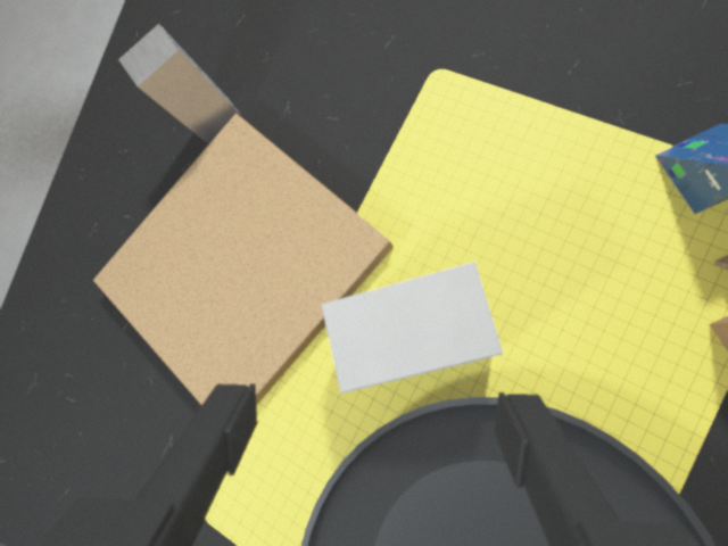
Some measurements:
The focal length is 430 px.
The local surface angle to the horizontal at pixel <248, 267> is 0 degrees.
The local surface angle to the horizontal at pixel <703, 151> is 57 degrees.
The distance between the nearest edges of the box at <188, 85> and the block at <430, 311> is 20.8cm.
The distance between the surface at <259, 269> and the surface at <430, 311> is 15.8cm.
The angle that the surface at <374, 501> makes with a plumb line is 65 degrees.
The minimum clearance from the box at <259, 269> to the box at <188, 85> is 0.5cm.
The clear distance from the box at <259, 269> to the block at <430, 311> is 1.0cm.
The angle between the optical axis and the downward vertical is 16 degrees.
